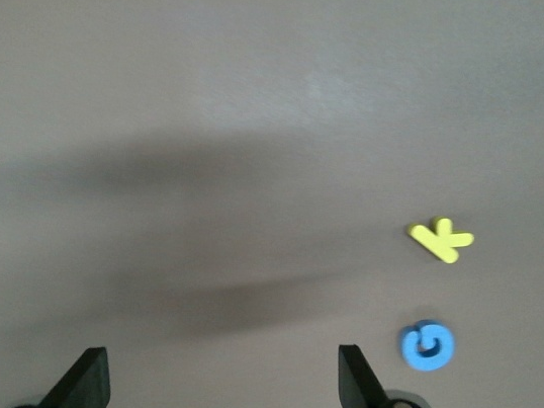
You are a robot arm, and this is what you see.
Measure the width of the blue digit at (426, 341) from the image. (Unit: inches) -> 1.3
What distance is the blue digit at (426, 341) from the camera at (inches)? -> 9.5
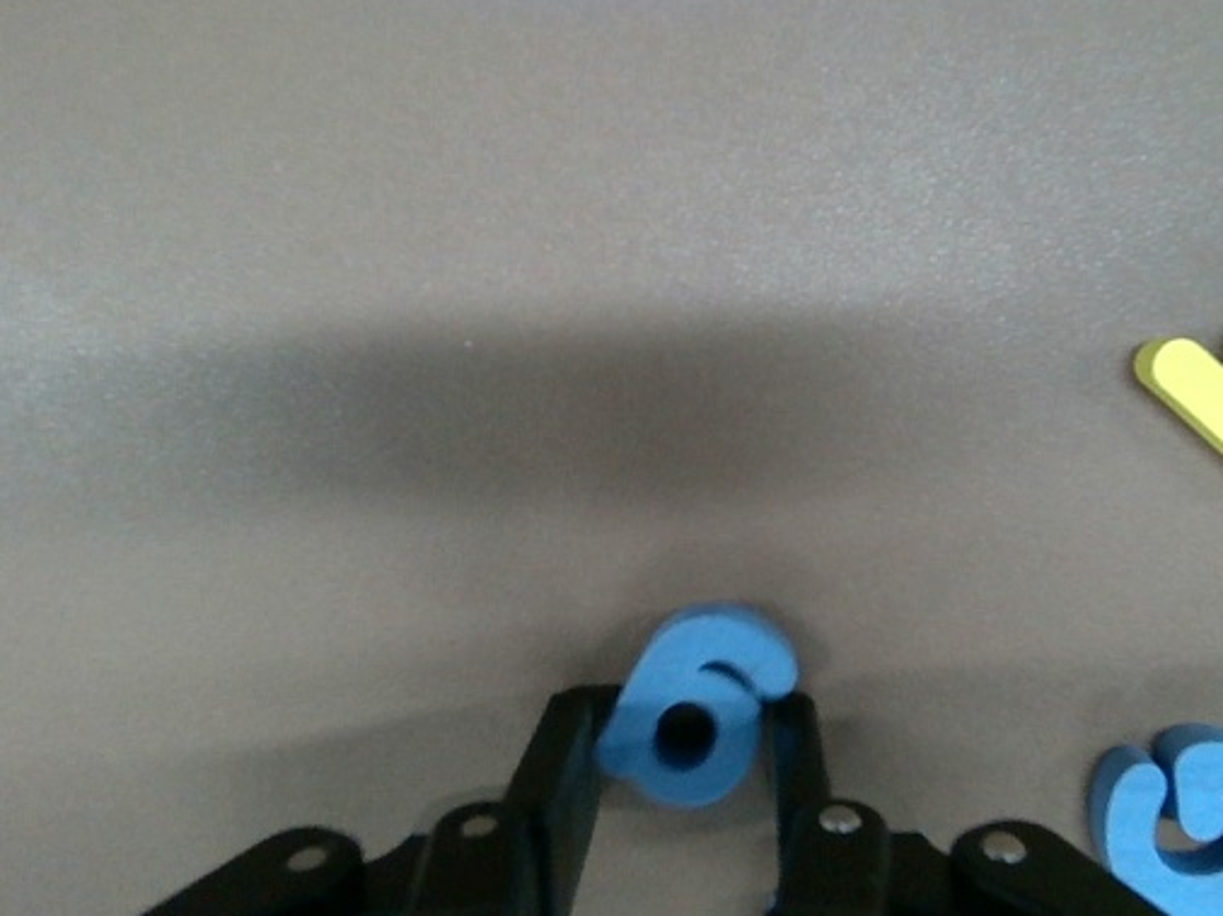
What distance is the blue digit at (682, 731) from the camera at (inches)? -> 6.0
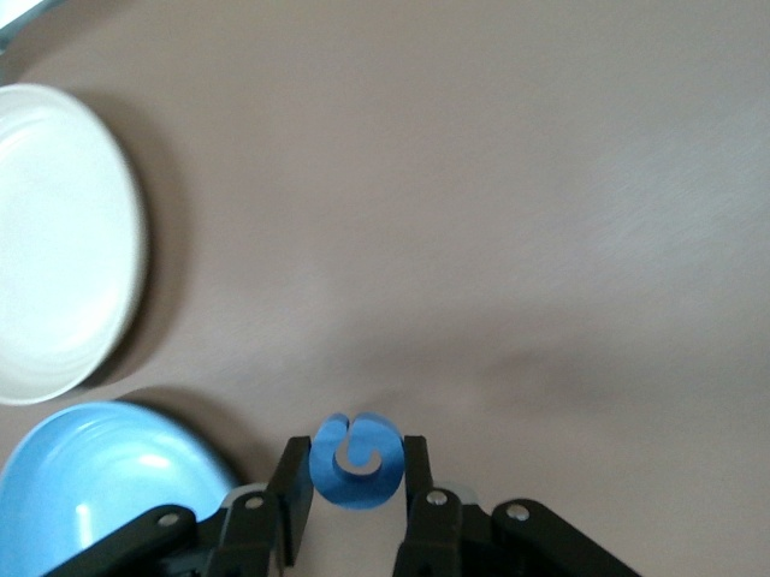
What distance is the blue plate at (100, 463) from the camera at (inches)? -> 11.3
